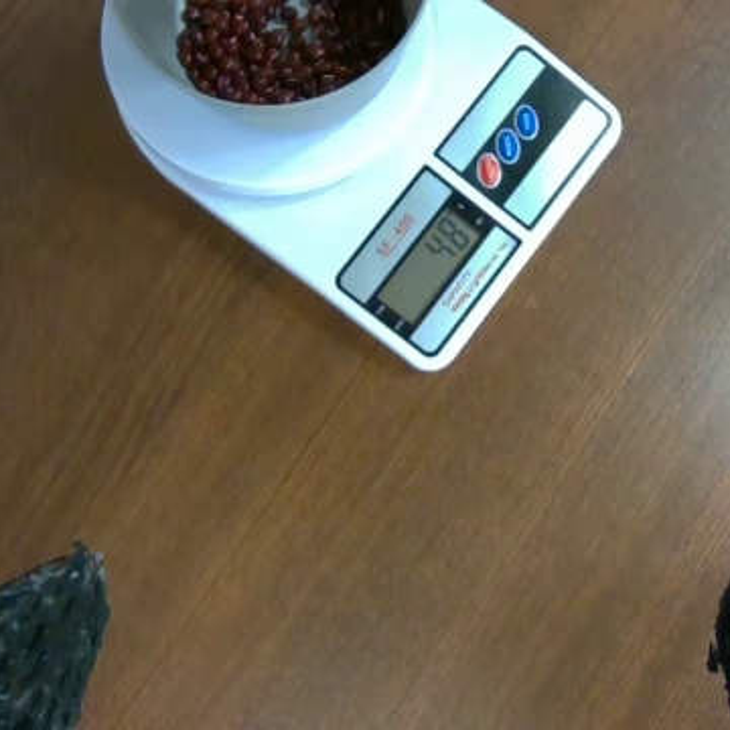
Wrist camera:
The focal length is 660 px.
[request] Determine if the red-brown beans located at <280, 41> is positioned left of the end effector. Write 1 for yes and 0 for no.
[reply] 1
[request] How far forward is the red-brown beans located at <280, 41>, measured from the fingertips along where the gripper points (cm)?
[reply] Looks like 22.9 cm.
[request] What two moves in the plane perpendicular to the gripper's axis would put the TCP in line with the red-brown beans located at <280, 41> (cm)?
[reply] You'd move 5.9 cm to the left and 7.4 cm up.
